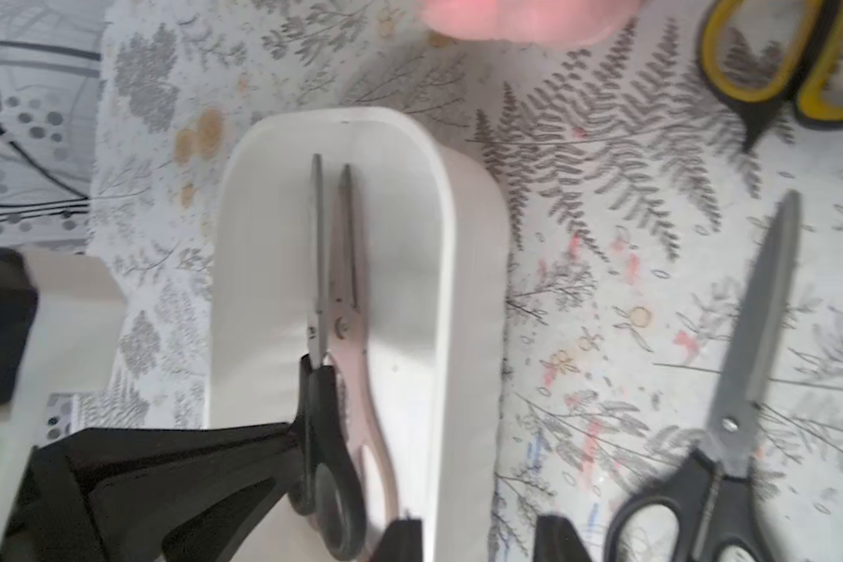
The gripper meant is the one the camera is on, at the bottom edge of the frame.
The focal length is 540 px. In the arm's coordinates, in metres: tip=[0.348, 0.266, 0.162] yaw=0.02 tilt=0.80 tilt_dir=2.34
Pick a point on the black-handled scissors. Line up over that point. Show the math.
Black-handled scissors: pixel (711, 502)
Where the gripper would land: (690, 405)
Gap right in the picture ≈ 0.007 m
Gap up in the picture ≈ -0.032 m
Picture right, in the arm's axes = (cos(yaw), sin(yaw)) = (cos(0.02), sin(0.02)) = (1.000, 0.020)
Picture up, in the arm's axes = (-sin(yaw), cos(yaw)) = (-0.020, 1.000)
Move = gap right × picture right + gap up × picture up = 0.007 × (1.000, 0.020) + (-0.032) × (-0.020, 1.000) = (0.008, -0.032) m
Goal = tip + move = (0.348, 0.266) + (0.008, -0.032) = (0.356, 0.234) m
Length of the move = √(0.008² + (-0.032)²) = 0.033 m
Lined up before the move (within 0.02 m)? 0.033 ≥ 0.02, so no
